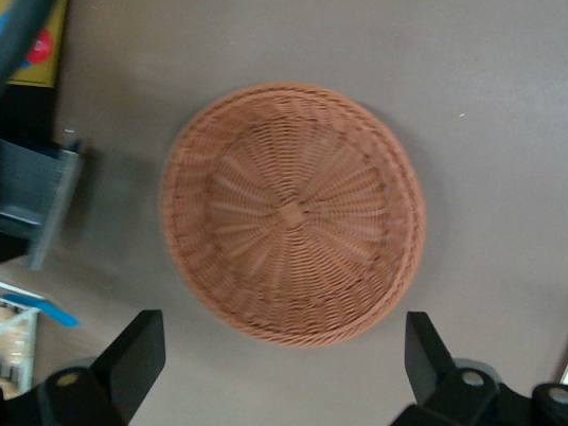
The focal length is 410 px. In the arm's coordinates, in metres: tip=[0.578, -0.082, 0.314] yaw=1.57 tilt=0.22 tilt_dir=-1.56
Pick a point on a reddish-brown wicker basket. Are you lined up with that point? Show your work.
Reddish-brown wicker basket: at (293, 203)
Going straight down, the gripper lands at: (366, 187)
Gap right in the picture ≈ -0.083 m
Gap up in the picture ≈ -0.021 m
Picture right, in the arm's axes = (cos(yaw), sin(yaw)) = (cos(1.57), sin(1.57)) = (0.001, 1.000)
Picture up, in the arm's axes = (-sin(yaw), cos(yaw)) = (-1.000, 0.001)
Move = gap right * picture right + gap up * picture up = -0.083 * (0.001, 1.000) + (-0.021) * (-1.000, 0.001) = (0.021, -0.083) m
Target = tip + move = (0.578, -0.082) + (0.021, -0.083) = (0.599, -0.165) m
Distance to move = sqrt(0.021^2 + (-0.083)^2) = 0.086 m
Lined up (within 0.02 m)? 0.086 >= 0.02, so no
